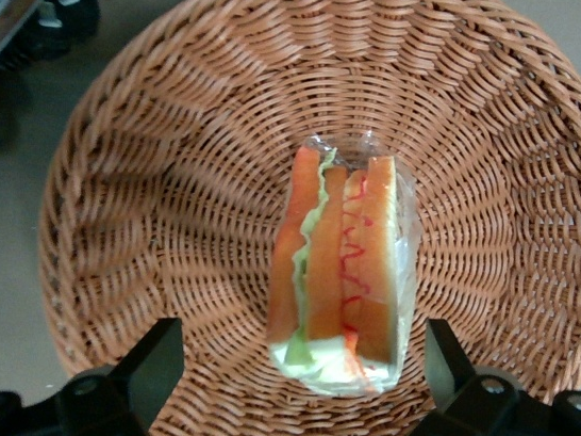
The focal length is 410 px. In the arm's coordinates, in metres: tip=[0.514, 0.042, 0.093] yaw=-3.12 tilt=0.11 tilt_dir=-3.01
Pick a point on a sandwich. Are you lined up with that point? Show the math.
Sandwich: at (339, 274)
Where the gripper would land: (307, 327)
Gap right in the image ≈ 0.012 m
Gap up in the image ≈ 0.027 m
Image right, in the arm's axes = (cos(yaw), sin(yaw)) = (cos(-3.12), sin(-3.12)) = (-1.000, -0.022)
Image up, in the arm's axes = (-sin(yaw), cos(yaw)) = (0.022, -1.000)
Move = gap right × image right + gap up × image up = 0.012 × (-1.000, -0.022) + 0.027 × (0.022, -1.000) = (-0.011, -0.027) m
Target = tip + move = (0.514, 0.042) + (-0.011, -0.027) = (0.503, 0.015) m
Length of the move = √((-0.011)² + (-0.027)²) = 0.029 m
Lined up (within 0.02 m)? 0.029 ≥ 0.02, so no
